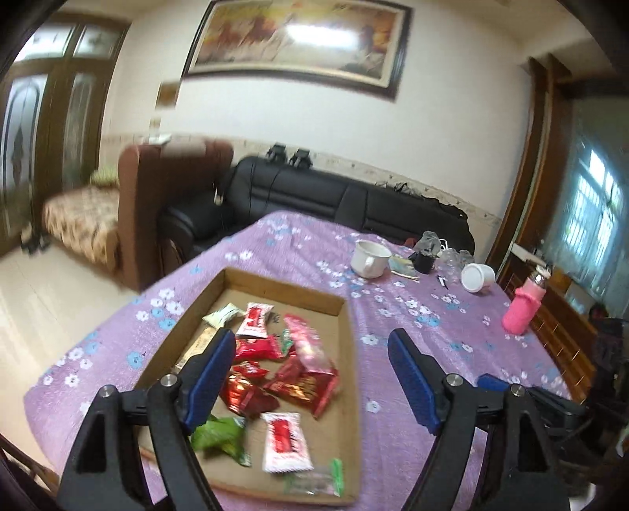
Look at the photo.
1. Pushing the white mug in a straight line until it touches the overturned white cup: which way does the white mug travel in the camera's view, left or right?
right
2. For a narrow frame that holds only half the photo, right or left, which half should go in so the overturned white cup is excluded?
left
